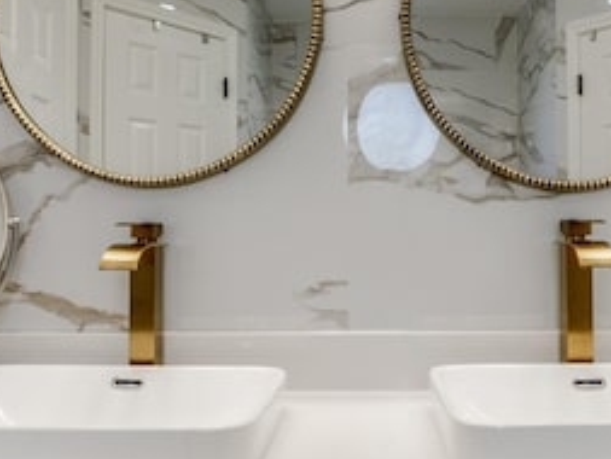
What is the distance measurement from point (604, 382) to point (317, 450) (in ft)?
1.63

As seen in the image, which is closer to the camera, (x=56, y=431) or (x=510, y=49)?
(x=56, y=431)

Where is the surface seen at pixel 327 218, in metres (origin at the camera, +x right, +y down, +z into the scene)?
(0.04, -0.02, 1.44)

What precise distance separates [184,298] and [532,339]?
1.96 ft

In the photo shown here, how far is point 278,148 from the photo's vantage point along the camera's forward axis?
1449mm

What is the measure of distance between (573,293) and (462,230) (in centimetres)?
21

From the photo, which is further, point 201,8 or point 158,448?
point 201,8

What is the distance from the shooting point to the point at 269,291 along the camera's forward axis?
1.45 metres

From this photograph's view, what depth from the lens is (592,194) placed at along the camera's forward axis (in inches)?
55.2

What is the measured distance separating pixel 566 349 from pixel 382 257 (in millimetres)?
342

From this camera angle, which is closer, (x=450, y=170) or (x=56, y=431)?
(x=56, y=431)

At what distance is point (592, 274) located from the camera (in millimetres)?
1383

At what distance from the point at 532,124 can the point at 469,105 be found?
0.37 ft

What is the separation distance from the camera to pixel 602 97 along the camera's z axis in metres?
1.39

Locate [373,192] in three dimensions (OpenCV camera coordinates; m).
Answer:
(0.12, -0.06, 1.43)

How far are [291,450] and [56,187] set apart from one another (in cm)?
66

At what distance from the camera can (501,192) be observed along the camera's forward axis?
4.64ft

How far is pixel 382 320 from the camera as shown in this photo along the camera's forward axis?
4.69 ft

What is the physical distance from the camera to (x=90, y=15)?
1480 mm

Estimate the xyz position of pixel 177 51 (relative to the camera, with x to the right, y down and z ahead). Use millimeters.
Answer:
(-216, -304, 1463)

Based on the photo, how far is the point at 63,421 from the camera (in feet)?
4.40
